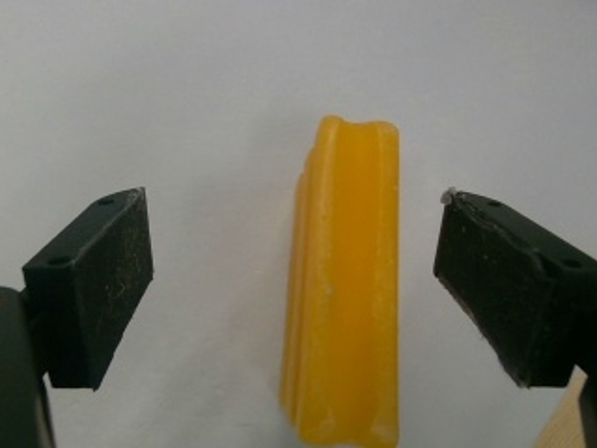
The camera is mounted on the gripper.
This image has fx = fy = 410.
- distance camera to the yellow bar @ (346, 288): 0.129m
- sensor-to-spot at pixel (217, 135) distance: 0.211m
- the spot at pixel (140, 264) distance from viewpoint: 0.098m
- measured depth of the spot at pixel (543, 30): 0.257m
